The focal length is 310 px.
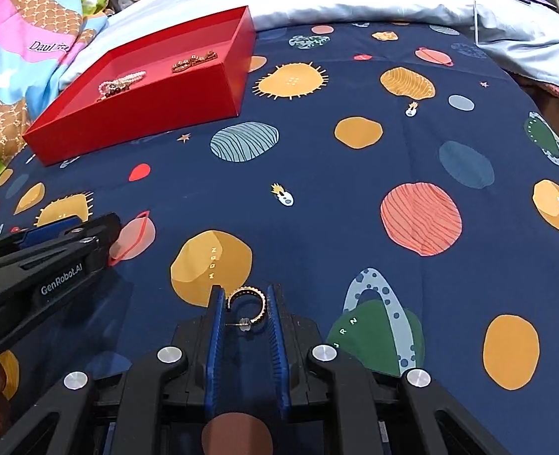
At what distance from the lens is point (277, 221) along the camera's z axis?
0.168 m

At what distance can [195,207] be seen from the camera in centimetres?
18.6

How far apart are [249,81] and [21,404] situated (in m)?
0.330

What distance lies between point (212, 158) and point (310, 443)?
185 millimetres

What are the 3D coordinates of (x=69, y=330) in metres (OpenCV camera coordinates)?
(-0.122, 0.063, 0.144)

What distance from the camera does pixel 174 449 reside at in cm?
10.2

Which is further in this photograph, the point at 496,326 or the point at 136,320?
the point at 136,320

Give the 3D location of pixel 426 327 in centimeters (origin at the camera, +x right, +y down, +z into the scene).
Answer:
(6.5, 4.3, 11.9)

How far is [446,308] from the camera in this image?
0.398ft

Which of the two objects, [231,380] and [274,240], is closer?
[231,380]

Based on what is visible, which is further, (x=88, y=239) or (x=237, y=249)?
(x=237, y=249)

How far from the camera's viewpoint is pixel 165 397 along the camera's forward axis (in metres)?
0.063

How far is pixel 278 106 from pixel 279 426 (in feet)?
0.732

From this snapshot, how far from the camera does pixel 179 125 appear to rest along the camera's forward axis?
0.243 m

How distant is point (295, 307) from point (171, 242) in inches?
3.30

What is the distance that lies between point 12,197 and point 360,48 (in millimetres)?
438

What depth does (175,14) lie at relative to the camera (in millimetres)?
479

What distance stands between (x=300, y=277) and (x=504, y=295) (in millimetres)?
104

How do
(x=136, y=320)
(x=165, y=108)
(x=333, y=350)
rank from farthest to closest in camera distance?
(x=165, y=108)
(x=136, y=320)
(x=333, y=350)

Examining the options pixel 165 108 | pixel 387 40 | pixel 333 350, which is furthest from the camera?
pixel 387 40

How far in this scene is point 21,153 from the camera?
0.334 meters

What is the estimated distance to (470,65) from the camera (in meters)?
0.255

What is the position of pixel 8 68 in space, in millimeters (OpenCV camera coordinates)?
(-549, -330, 382)
